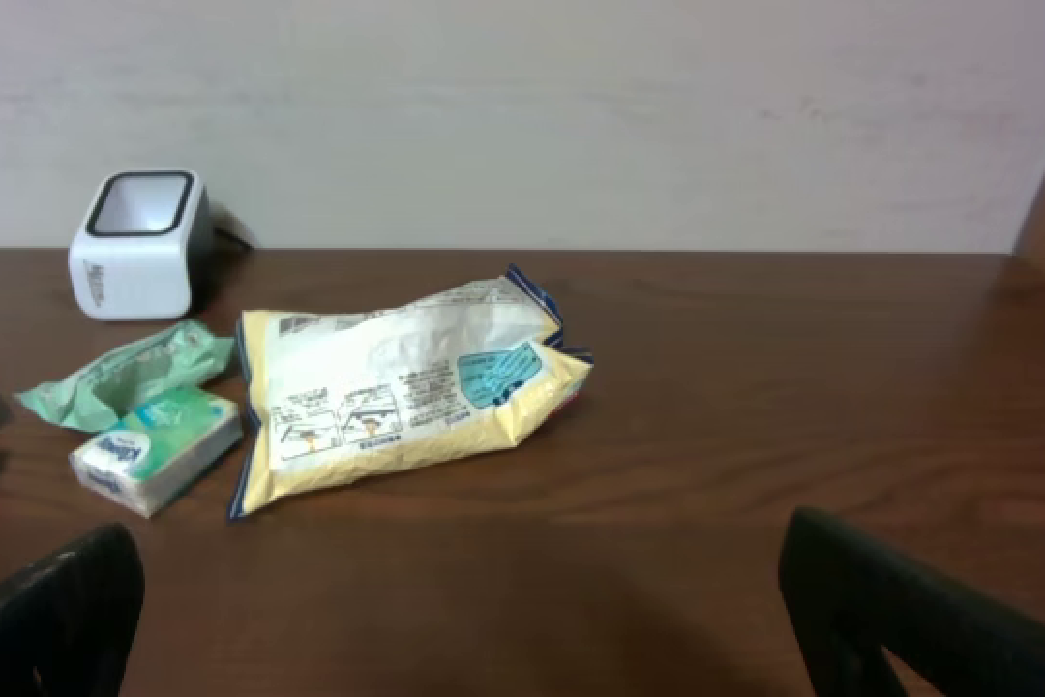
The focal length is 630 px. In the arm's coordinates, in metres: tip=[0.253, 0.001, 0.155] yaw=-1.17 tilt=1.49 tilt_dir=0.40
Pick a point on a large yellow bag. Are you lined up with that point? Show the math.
Large yellow bag: pixel (413, 386)
Going straight down, the gripper lands: below the picture
Offset right in the picture ≈ -0.021 m
Offset up in the picture ≈ 0.213 m
Picture right, in the arm's axes = (cos(yaw), sin(yaw)) = (cos(-1.17), sin(-1.17)) = (0.390, -0.921)
Picture up, in the arm's axes = (-sin(yaw), cos(yaw)) = (0.921, 0.390)
Move = offset right · picture right + offset up · picture up = -0.021 · (0.390, -0.921) + 0.213 · (0.921, 0.390) = (0.188, 0.102) m
Target = tip + move = (0.253, 0.001) + (0.188, 0.102) = (0.441, 0.103) m
Distance to move = √(0.188² + 0.102²) = 0.214 m
Lined up (within 0.02 m)? 0.214 ≥ 0.02, so no
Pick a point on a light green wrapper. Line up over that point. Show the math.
Light green wrapper: pixel (177, 357)
Going straight down, the gripper lands: below the picture
Offset right in the picture ≈ -0.174 m
Offset up in the picture ≈ 0.274 m
Picture right, in the arm's axes = (cos(yaw), sin(yaw)) = (cos(-1.17), sin(-1.17)) = (0.390, -0.921)
Picture up, in the arm's axes = (-sin(yaw), cos(yaw)) = (0.921, 0.390)
Move = offset right · picture right + offset up · picture up = -0.174 · (0.390, -0.921) + 0.274 · (0.921, 0.390) = (0.184, 0.267) m
Target = tip + move = (0.253, 0.001) + (0.184, 0.267) = (0.437, 0.268) m
Distance to move = √(0.184² + 0.267²) = 0.324 m
Lined up already (within 0.02 m)? 0.324 ≥ 0.02, so no
